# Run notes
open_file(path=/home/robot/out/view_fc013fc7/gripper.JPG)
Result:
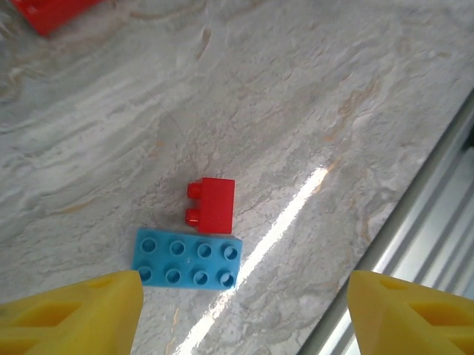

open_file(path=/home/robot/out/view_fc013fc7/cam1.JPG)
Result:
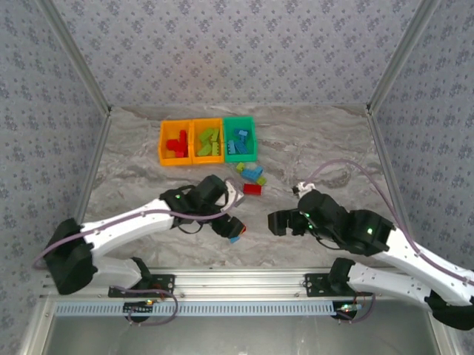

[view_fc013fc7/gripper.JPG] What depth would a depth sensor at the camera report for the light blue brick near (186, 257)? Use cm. Around 17.1 centimetres.
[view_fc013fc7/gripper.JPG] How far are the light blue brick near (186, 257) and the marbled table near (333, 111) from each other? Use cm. About 15.5 centimetres, straight-line.
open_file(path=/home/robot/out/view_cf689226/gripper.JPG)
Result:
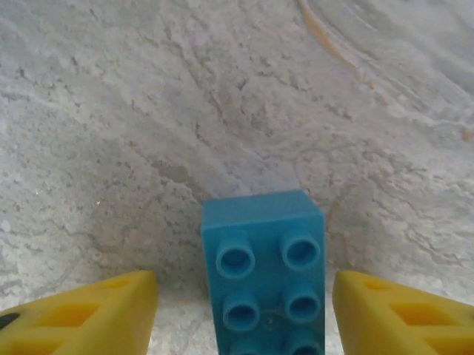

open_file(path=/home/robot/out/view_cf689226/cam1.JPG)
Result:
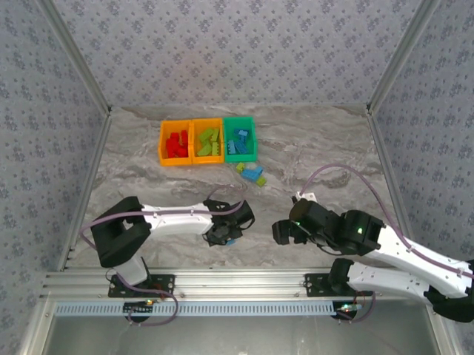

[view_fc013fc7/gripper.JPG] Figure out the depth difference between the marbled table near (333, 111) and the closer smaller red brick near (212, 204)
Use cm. Estimated 6.2 centimetres.
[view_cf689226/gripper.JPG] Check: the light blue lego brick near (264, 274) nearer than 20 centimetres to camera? Yep.
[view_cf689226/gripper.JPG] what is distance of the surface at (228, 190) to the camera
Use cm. About 8.9 centimetres.
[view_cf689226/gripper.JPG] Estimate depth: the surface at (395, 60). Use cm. Estimated at 8.2 centimetres.
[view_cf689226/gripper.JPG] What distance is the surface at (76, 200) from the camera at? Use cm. I'd estimate 8.6 centimetres.
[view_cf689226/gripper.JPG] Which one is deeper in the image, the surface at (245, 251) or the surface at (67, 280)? My answer is the surface at (67, 280).
